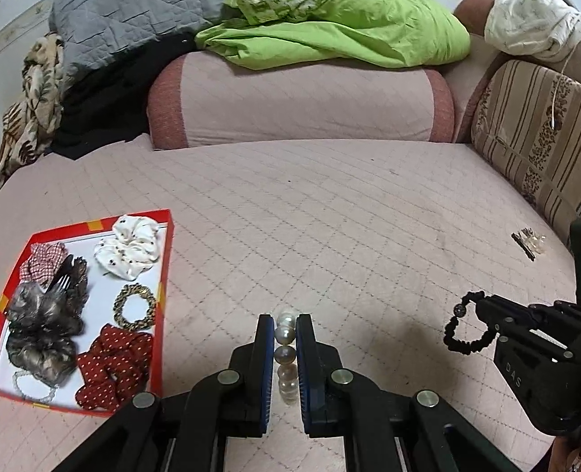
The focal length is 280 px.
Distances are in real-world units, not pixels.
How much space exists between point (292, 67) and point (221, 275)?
49.6 cm

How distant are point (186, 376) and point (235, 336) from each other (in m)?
0.064

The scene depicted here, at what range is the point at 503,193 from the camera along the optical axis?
1.583 ft

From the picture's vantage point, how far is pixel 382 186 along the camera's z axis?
1.500ft

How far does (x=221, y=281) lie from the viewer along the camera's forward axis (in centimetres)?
30.3

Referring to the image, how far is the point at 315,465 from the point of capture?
163mm

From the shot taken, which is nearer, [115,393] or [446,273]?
[115,393]

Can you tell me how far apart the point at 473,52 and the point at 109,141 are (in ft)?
3.393

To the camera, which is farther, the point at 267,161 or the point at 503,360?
the point at 267,161

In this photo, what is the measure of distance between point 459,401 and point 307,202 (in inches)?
13.14

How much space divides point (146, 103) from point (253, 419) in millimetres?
720

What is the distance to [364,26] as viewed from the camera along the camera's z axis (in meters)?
0.508

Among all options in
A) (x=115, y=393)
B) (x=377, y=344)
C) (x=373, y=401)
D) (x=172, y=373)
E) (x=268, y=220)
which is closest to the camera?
(x=373, y=401)

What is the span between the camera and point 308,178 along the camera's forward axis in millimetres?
461

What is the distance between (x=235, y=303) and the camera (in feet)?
0.930

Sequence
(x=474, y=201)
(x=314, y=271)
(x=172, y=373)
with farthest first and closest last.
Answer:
(x=474, y=201)
(x=314, y=271)
(x=172, y=373)

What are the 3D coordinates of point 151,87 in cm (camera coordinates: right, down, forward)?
(-33.2, -36.5, 53.7)

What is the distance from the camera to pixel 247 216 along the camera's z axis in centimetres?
38.7

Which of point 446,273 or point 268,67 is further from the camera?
point 268,67

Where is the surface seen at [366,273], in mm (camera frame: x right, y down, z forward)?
(91, 44, 322)

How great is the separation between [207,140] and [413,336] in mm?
564

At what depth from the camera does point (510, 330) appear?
5.33 inches

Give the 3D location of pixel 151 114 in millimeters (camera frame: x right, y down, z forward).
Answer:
(-328, -295, 554)
